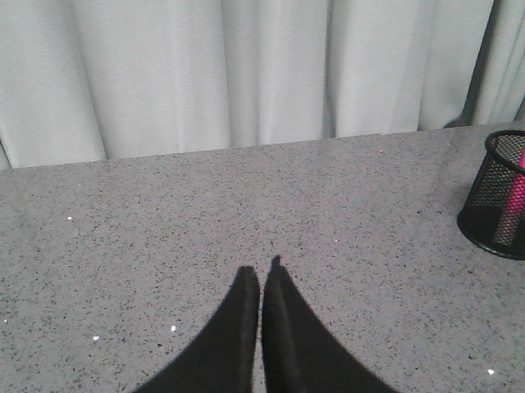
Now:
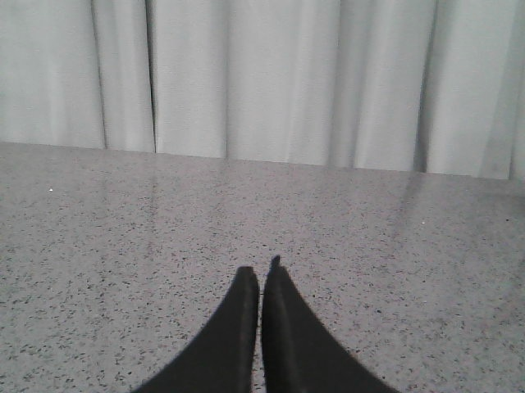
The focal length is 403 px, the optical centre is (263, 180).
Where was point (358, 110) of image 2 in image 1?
[257, 79]
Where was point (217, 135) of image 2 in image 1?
[89, 136]
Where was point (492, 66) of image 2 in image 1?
[401, 16]
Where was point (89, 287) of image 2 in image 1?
out of view
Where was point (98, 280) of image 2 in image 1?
out of view
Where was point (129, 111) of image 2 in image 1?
out of view
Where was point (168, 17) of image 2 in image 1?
out of view
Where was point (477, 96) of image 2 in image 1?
[385, 50]
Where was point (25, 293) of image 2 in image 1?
out of view
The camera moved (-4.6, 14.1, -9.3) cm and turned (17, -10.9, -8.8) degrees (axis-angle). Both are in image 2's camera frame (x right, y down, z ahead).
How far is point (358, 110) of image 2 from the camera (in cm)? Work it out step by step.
Match in image 1: (257, 79)
Lens distortion: small
Corrected for the turn = (257, 79) rotated by (-17, 10.9, 8.8) degrees = (340, 206)
Shift in y = 206 - 110 = 96 px
Pixels from centre = 206 - 180 = 26 px
Depth = (focal length · move down - pixels from centre · move ahead) / shift = (403 · 14.1 - 26 · (-9.3)) / 96 = (5682.3 - (-241.8)) / 96 = 5924.1 / 96 = 61.7 cm
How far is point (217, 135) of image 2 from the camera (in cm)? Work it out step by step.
Match in image 1: (89, 136)
Lens distortion: small
Corrected for the turn = (89, 136) rotated by (-17, 10.9, 8.8) degrees = (173, 236)
Shift in y = 236 - 135 = 101 px
Pixels from centre = 236 - 180 = 56 px
Depth = (focal length · move down - pixels from centre · move ahead) / shift = (403 · 14.1 - 56 · (-9.3)) / 101 = (5682.3 - (-520.8)) / 101 = 6203.1 / 101 = 61.4 cm
